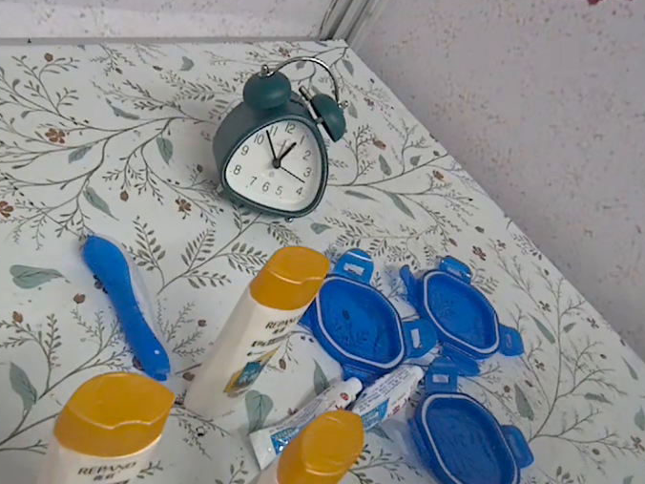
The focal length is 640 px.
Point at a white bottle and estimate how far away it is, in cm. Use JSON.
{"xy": [285, 284], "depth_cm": 31.4}
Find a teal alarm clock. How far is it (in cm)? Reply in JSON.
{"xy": [272, 134], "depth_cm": 47.1}
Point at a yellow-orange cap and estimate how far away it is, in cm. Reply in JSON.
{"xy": [114, 416], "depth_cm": 22.8}
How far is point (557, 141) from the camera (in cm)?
69.0
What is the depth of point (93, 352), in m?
0.379
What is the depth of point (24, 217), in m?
0.416
